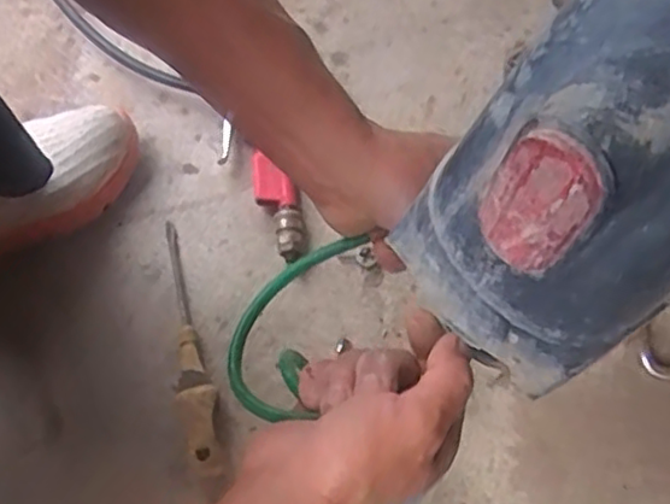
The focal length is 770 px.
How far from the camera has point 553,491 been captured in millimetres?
590

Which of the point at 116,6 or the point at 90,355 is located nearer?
the point at 116,6

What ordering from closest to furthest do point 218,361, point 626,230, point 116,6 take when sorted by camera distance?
1. point 626,230
2. point 116,6
3. point 218,361

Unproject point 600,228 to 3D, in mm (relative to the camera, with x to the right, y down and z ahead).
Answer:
(87, -8, 253)

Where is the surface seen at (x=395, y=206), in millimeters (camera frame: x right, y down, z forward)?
(33, -25, 422)

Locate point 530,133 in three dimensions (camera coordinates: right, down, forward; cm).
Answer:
(6.2, -3.7, 24.3)

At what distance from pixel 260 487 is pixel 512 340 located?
13.1cm

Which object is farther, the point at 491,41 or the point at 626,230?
the point at 491,41

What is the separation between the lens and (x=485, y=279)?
0.31 meters

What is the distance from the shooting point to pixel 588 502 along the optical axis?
1.932 ft

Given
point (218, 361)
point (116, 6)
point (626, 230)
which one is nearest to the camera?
point (626, 230)

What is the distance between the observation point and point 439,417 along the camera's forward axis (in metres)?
0.35

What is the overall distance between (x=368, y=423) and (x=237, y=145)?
39.0cm

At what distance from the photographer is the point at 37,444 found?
61.6cm

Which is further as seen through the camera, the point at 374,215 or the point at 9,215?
the point at 9,215

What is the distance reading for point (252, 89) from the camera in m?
0.40

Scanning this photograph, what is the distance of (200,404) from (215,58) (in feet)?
0.96

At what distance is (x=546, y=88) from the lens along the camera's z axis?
0.27 m

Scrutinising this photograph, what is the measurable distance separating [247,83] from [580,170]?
0.714 feet

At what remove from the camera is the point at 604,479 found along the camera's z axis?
59.5 cm

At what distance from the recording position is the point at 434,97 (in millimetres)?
723

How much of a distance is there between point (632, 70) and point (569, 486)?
1.412 ft

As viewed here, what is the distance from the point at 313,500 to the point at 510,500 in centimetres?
29.7
